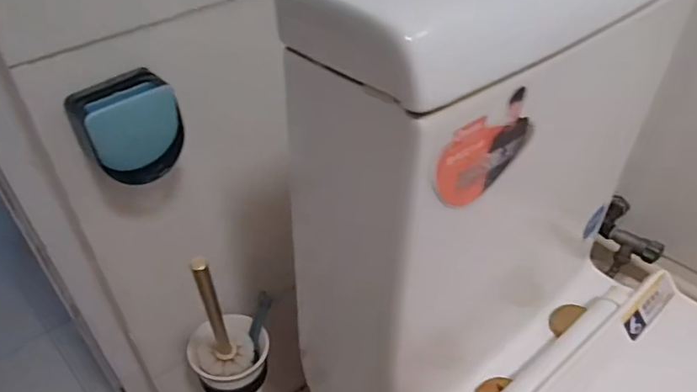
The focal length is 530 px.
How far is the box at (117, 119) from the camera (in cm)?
49.5
